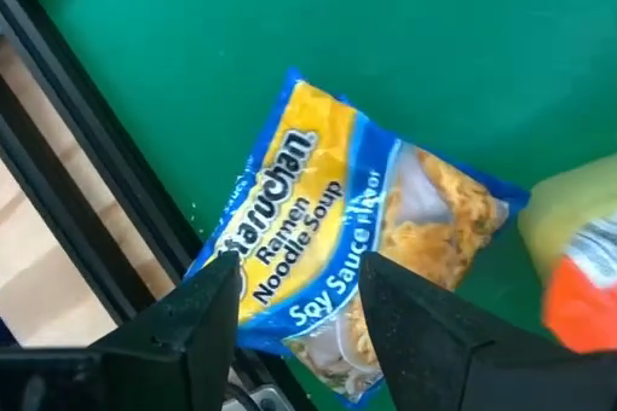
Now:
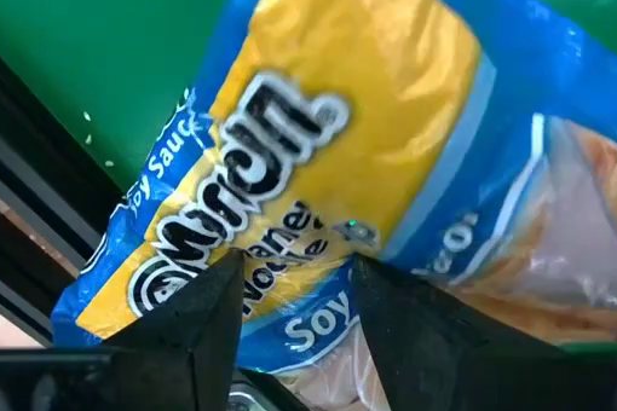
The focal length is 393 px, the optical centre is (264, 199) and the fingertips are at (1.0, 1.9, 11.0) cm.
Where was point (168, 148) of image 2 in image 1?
[232, 197]
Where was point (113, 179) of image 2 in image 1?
[194, 229]
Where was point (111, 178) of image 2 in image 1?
[193, 228]
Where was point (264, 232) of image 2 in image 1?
[278, 227]
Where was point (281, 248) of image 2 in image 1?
[285, 238]
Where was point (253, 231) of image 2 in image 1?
[272, 229]
